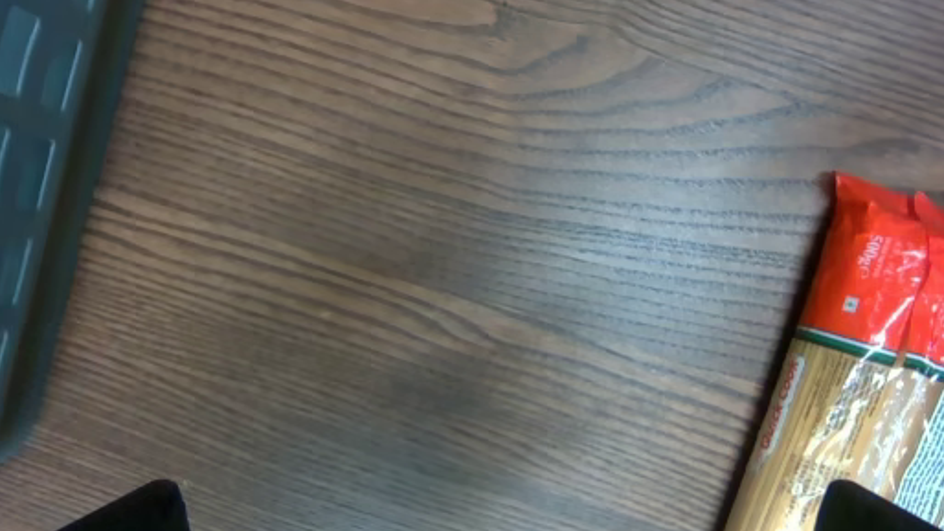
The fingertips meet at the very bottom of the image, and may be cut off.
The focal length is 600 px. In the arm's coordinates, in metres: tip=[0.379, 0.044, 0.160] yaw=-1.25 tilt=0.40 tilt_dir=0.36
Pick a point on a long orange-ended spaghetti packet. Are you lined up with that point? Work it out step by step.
Long orange-ended spaghetti packet: pixel (902, 362)
Spot straight below the gripper: (493, 358)
Offset right in the image ≈ 0.155 m
Offset up in the image ≈ 0.004 m
Image right, in the arm's axes = (cos(yaw), sin(yaw)) = (cos(-1.25), sin(-1.25)) = (0.315, -0.949)
Image up, in the arm's axes = (-sin(yaw), cos(yaw)) = (0.949, 0.315)
Move = offset right · image right + offset up · image up = 0.155 · (0.315, -0.949) + 0.004 · (0.949, 0.315) = (0.053, -0.146) m
New position = tip + move = (0.379, 0.044) + (0.053, -0.146) = (0.432, -0.102) m
Distance to move = √(0.053² + (-0.146)²) = 0.155 m
Lined up (within 0.02 m)? 0.155 ≥ 0.02, so no
